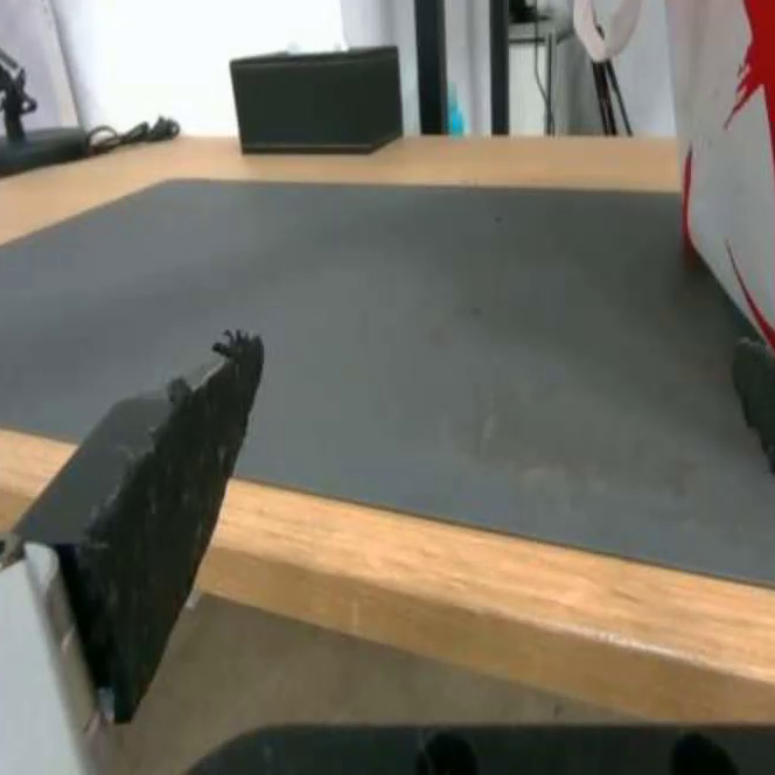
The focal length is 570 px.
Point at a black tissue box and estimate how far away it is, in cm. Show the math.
Position in the image: (334, 102)
Edges: (236, 109), (400, 98)
Span in the image = √((400 - 236)² + (109 - 98)²) = 164 px
Physical span ≈ 22.8 cm
Distance = focal length × physical span / span in the image = 570 × 22.8 / 164 = 79.2 cm
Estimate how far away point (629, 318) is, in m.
0.339
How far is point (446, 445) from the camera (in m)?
0.257
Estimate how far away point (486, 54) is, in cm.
147.2
